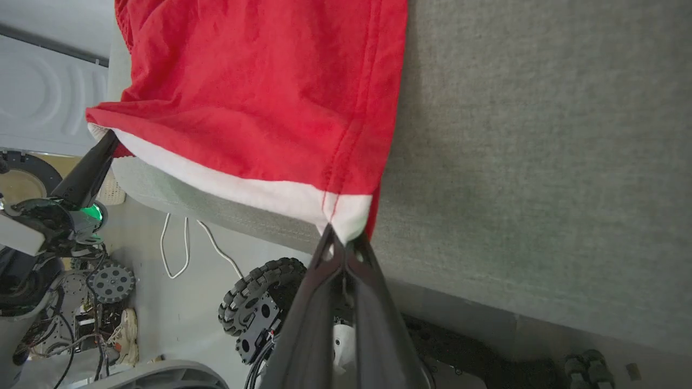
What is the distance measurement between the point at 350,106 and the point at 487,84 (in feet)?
0.191

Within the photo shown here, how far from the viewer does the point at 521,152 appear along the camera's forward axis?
0.097 metres

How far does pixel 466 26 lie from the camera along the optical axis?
0.107m

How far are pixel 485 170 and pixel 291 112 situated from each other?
0.095m

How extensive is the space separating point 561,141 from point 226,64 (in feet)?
0.623

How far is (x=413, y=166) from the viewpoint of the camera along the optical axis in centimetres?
12.4

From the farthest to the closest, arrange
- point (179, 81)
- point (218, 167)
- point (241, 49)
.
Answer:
point (179, 81), point (241, 49), point (218, 167)

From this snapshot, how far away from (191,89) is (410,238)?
0.198 metres

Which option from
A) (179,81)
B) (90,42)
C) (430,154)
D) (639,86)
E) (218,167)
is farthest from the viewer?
(90,42)

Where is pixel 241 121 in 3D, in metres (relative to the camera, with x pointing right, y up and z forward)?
(-0.058, 0.040, 0.153)

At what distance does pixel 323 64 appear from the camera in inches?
5.11

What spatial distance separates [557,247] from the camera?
91 millimetres

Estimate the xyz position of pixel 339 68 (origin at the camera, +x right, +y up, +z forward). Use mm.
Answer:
(-2, 60, 129)

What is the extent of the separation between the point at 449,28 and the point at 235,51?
13.2 centimetres

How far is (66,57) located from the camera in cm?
129.3

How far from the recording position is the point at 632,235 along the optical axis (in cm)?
7.9

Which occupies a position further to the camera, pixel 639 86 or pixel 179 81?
pixel 179 81

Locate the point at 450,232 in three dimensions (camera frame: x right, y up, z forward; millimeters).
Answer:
(45, -17, 114)

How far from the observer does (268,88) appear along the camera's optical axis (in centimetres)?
15.3

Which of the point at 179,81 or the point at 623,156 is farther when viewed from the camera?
the point at 179,81

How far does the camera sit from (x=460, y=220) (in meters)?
0.111

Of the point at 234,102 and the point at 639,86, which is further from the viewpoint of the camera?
the point at 234,102
